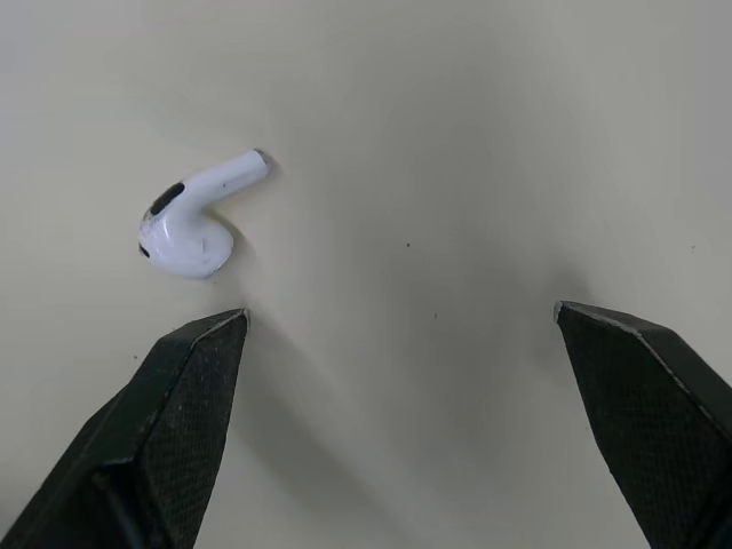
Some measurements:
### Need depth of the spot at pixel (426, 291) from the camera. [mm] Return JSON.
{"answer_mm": 110}

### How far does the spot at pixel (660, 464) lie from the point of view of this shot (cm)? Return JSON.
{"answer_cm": 6.7}

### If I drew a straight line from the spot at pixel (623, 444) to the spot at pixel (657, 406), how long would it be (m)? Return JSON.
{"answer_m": 0.012}

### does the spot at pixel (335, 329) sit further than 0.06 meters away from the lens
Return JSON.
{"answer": true}

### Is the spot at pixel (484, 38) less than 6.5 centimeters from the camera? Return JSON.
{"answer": false}

